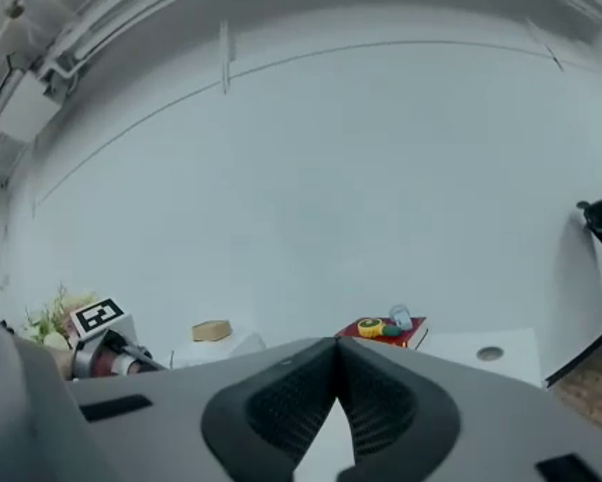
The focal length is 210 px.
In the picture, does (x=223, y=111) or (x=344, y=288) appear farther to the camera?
(x=223, y=111)

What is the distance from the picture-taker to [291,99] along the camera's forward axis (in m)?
0.969

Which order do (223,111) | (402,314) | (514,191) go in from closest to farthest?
(402,314)
(514,191)
(223,111)

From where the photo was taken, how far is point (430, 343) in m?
0.515

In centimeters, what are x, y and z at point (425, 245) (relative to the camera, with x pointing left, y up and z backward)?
(-52.8, -2.2, -80.0)

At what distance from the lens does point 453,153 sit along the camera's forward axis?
0.785m

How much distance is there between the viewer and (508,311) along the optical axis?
0.688 meters

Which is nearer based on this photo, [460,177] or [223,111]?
[460,177]

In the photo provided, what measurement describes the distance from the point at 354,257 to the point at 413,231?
0.921 ft

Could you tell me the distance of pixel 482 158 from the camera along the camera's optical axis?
75.1 centimetres

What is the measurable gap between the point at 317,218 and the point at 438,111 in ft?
2.685

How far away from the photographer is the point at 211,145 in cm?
104.4

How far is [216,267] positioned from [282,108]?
840 millimetres

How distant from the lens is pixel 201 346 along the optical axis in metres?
0.745

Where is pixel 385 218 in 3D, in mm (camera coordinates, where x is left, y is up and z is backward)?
(-355, 95, -844)

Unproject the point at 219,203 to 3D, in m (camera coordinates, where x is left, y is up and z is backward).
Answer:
(0.396, 0.179, -1.010)

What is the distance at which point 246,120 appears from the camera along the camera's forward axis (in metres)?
1.012

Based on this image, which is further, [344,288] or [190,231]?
[190,231]

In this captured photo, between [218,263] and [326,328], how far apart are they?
0.575 m

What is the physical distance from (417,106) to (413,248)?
0.714 metres

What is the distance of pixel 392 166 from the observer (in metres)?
0.847

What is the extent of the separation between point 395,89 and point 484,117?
51.4cm

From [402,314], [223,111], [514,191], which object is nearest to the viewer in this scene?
[402,314]
